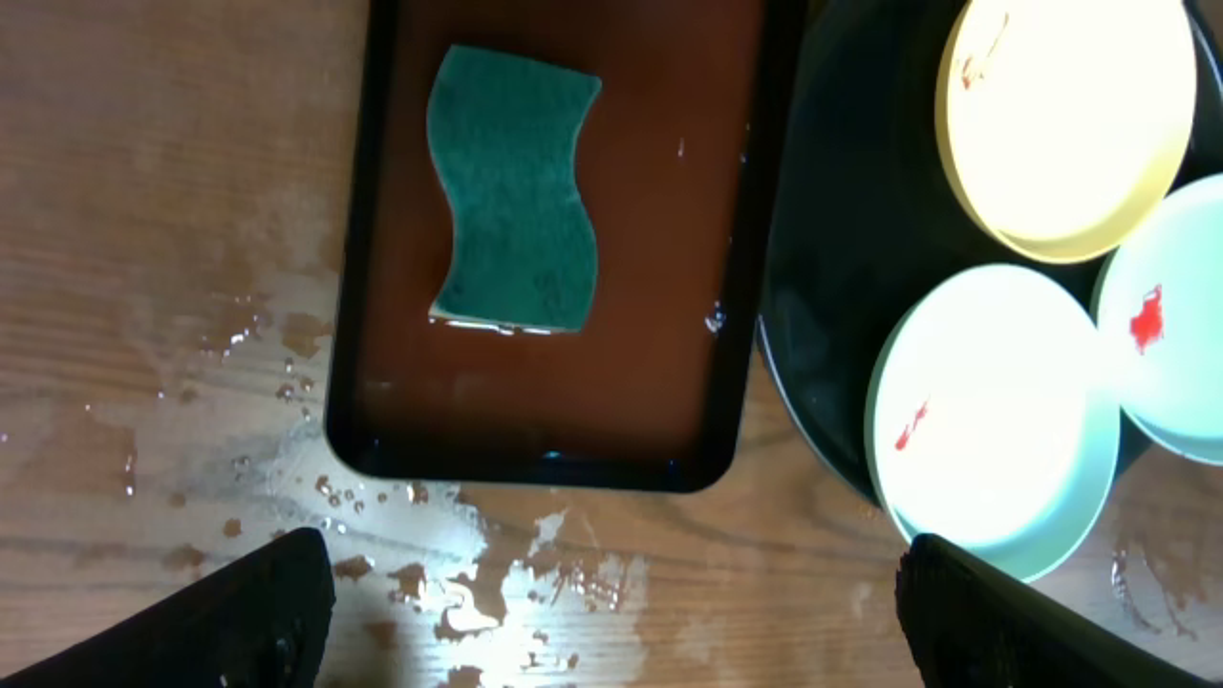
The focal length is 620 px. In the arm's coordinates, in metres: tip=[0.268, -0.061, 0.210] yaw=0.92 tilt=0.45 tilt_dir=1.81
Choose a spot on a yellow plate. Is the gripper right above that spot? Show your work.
Yellow plate: pixel (1067, 73)
Spot straight below the gripper: (483, 364)
Offset right in the picture ≈ 0.348 m
Offset up in the picture ≈ 0.169 m
Picture right, in the arm's axes = (cos(yaw), sin(yaw)) = (cos(0.92), sin(0.92)) = (0.606, 0.796)
Picture up, in the arm's axes = (-sin(yaw), cos(yaw)) = (-0.796, 0.606)
Move = offset right · picture right + offset up · picture up = 0.348 · (0.606, 0.796) + 0.169 · (-0.796, 0.606) = (0.076, 0.379) m
New position = tip + move = (0.268, -0.061) + (0.076, 0.379) = (0.344, 0.318) m
Length of the move = √(0.076² + 0.379²) = 0.387 m
Lined up (within 0.02 m)? 0.387 ≥ 0.02, so no
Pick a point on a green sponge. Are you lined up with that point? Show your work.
Green sponge: pixel (511, 104)
Spot straight below the gripper: (483, 364)
Offset right in the picture ≈ 0.011 m
Offset up in the picture ≈ 0.118 m
Picture right, in the arm's axes = (cos(yaw), sin(yaw)) = (cos(0.92), sin(0.92)) = (0.606, 0.796)
Picture up, in the arm's axes = (-sin(yaw), cos(yaw)) = (-0.796, 0.606)
Move = offset right · picture right + offset up · picture up = 0.011 · (0.606, 0.796) + 0.118 · (-0.796, 0.606) = (-0.087, 0.080) m
New position = tip + move = (0.268, -0.061) + (-0.087, 0.080) = (0.181, 0.019) m
Length of the move = √((-0.087)² + 0.080²) = 0.118 m
Lined up (within 0.02 m)? 0.118 ≥ 0.02, so no
